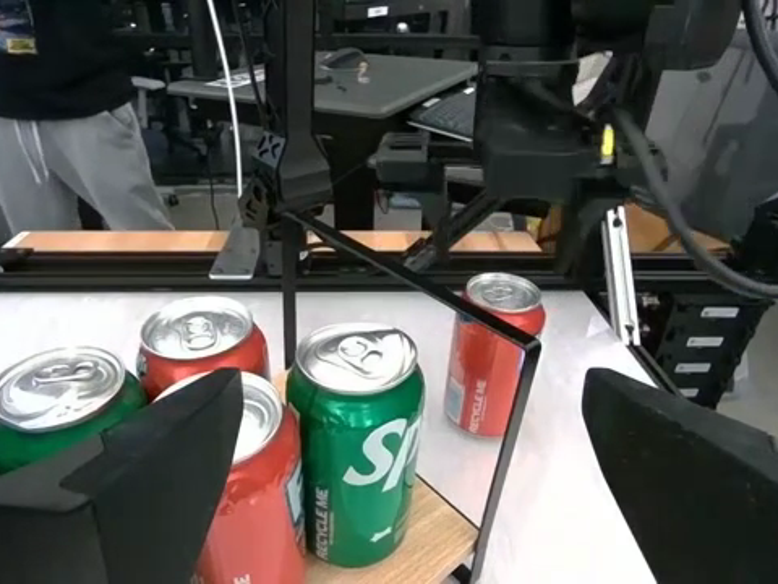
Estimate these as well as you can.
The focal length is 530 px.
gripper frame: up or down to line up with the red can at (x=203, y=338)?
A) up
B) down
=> B
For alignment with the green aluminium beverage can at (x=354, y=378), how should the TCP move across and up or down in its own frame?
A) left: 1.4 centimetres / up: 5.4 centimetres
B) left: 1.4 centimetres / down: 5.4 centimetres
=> B
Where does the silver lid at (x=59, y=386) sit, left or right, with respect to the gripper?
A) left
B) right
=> A
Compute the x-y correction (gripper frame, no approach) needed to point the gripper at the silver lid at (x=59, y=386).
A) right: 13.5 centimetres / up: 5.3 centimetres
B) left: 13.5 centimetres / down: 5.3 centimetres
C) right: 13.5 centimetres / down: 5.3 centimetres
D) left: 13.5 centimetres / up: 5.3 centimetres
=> B
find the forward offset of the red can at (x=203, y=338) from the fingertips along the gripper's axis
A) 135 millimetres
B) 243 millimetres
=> A
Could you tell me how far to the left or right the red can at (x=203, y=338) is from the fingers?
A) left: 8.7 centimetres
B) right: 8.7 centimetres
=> A
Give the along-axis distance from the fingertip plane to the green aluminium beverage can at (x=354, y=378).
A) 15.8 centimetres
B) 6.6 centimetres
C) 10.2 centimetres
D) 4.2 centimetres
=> C
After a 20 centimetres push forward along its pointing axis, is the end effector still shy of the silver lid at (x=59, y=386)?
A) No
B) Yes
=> A
